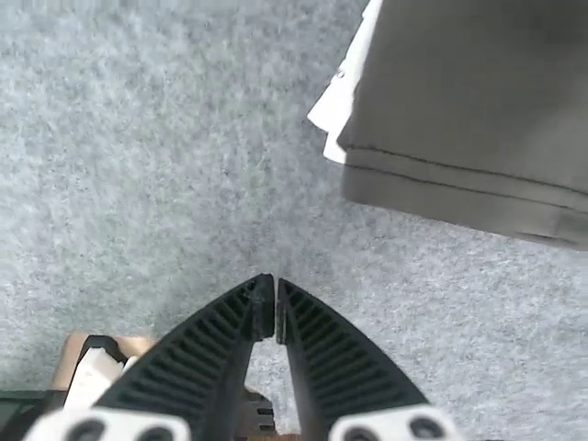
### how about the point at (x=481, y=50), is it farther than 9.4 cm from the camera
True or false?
true

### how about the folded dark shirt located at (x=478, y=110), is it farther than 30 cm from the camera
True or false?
false

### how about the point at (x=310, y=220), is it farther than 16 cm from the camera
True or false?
true

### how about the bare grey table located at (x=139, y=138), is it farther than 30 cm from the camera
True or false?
false

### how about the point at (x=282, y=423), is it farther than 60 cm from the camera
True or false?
false

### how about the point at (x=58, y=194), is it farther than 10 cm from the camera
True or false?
true

